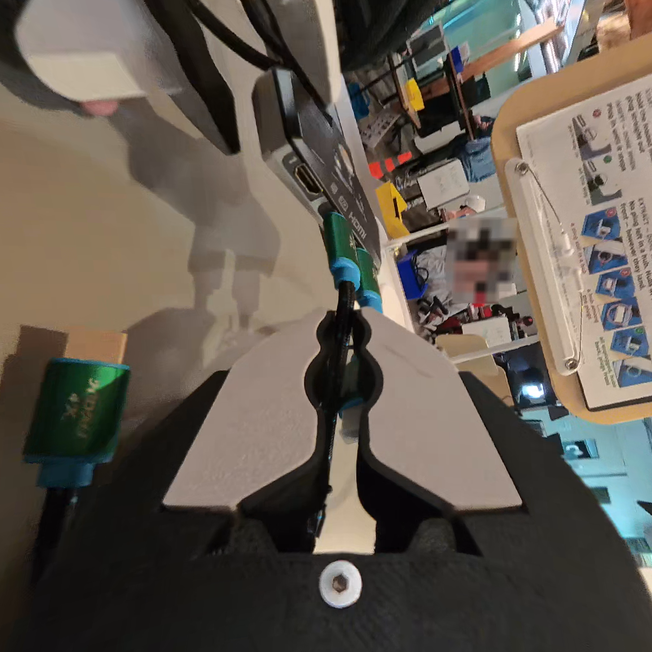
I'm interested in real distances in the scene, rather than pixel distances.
**Question:** What is the direct line distance between the spot at (143,383) and the spot at (410,71)?
**Answer:** Around 5161 millimeters.

**Question:** Tell me the distance from the viewpoint to the spot at (388,259).
**Answer:** Around 419 millimeters.

**Question:** Quick sanity check: the spot at (135,509) more than 100 millimeters out from the camera? (yes/no)
**Answer:** No.

